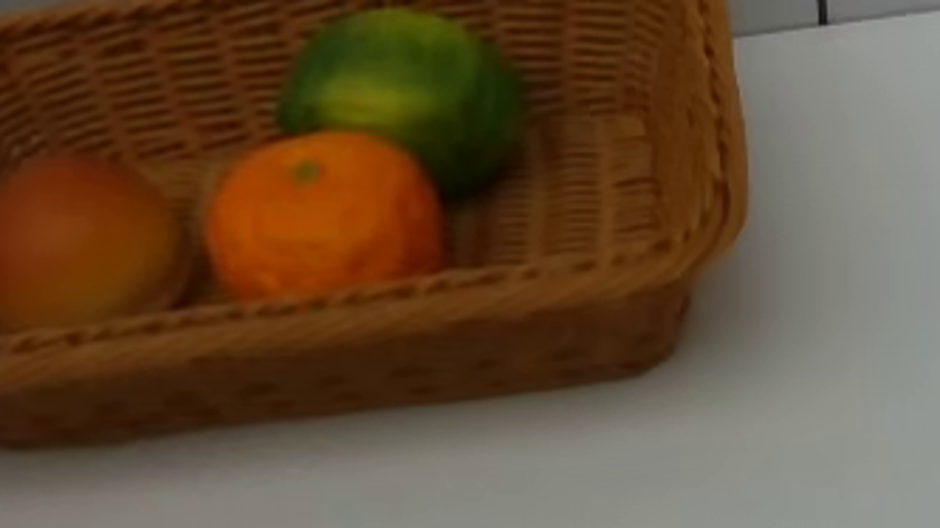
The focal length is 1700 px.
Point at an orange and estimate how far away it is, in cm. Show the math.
Position in the image: (320, 213)
Edge pixels: (207, 229), (436, 196)
Apparent size = √((436 - 207)² + (229 - 196)²) = 231 px
True size ≈ 7.2 cm
Distance from the camera = focal length × true size / apparent size = 1700 × 7.2 / 231 = 53.0 cm
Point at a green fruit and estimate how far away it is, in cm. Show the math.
Position in the image: (407, 77)
Edge pixels: (303, 52), (520, 134)
Apparent size = √((520 - 303)² + (134 - 52)²) = 232 px
True size ≈ 7.7 cm
Distance from the camera = focal length × true size / apparent size = 1700 × 7.7 / 232 = 56.4 cm
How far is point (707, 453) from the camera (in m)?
0.523
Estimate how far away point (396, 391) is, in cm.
53.9
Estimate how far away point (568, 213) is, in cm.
59.7
